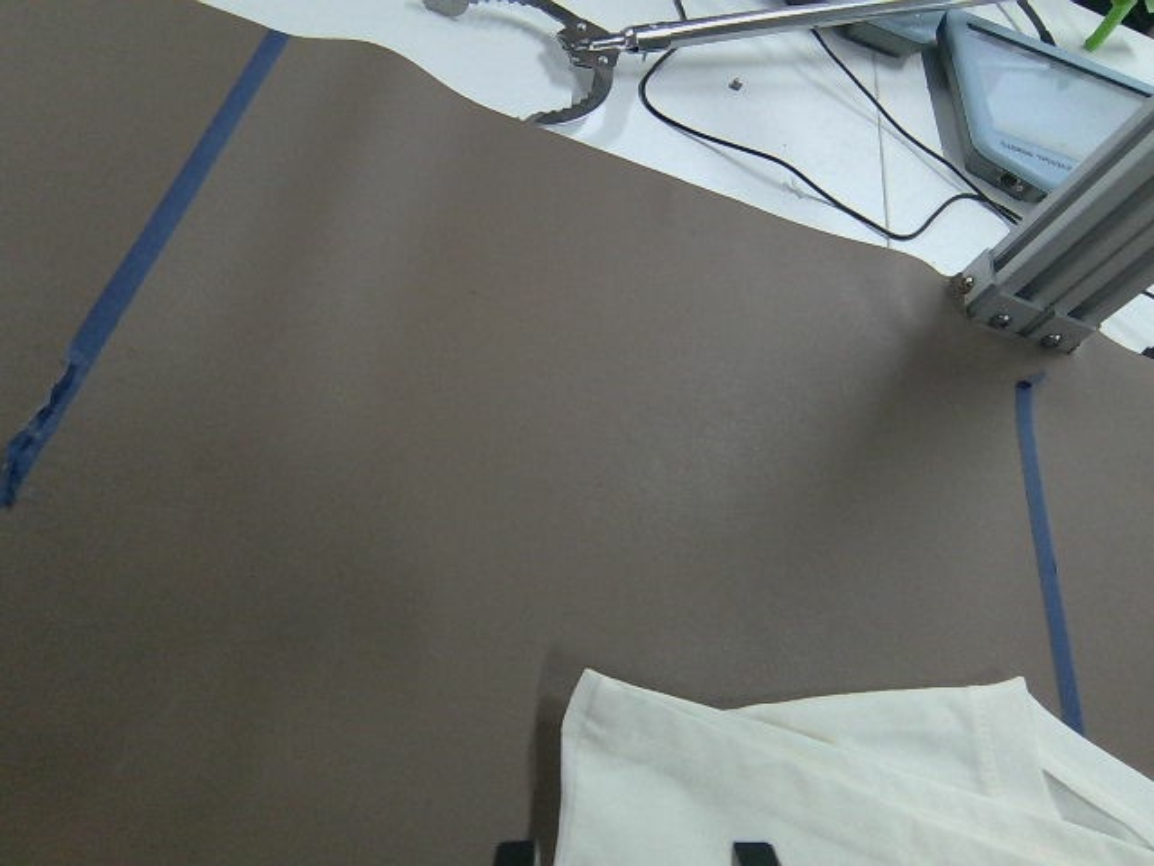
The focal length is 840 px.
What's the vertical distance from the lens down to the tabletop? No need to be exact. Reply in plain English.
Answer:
It's 11 in up.
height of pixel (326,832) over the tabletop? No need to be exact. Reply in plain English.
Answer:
It's 0 in up.
